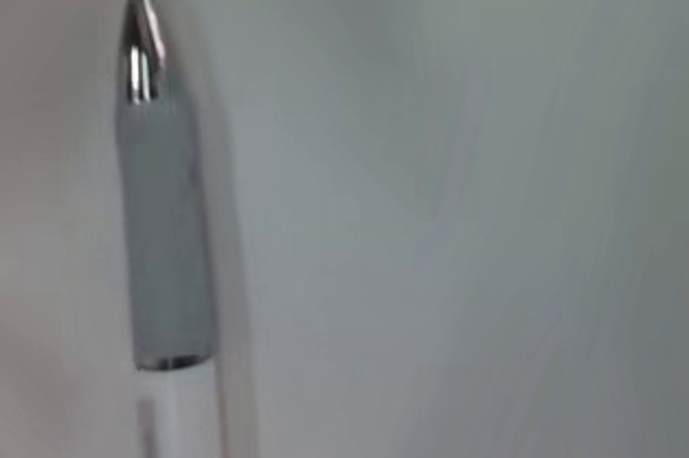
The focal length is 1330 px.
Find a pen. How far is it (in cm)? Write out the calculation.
Pixel: (154, 112)
Endpoints: (130, 285), (211, 279)
Apparent size = √((211 − 130)² + (285 − 279)²) = 81 px
Actual size ≈ 1.2 cm
Distance = focal length × actual size / apparent size = 1330 × 1.2 / 81 = 19.7 cm
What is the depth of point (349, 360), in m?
0.207
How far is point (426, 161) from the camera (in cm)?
20.5
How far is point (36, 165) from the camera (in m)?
0.208
